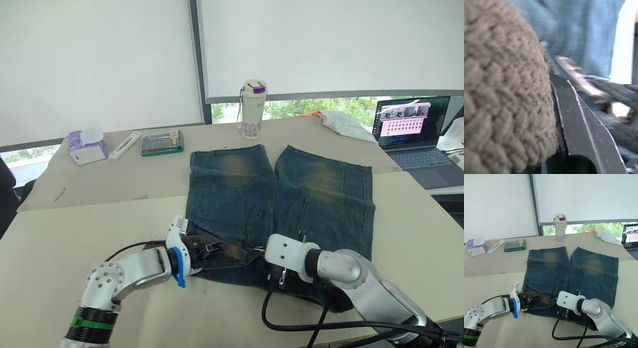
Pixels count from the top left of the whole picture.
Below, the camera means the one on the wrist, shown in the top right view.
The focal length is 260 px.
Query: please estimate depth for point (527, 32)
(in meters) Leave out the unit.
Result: 0.071
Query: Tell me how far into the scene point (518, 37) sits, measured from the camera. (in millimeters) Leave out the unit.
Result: 64
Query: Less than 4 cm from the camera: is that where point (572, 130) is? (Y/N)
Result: N
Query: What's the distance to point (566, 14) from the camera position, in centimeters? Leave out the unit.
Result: 21.4
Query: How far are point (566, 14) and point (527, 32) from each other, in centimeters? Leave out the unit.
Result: 15.1
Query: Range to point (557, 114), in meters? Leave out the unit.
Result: 0.070
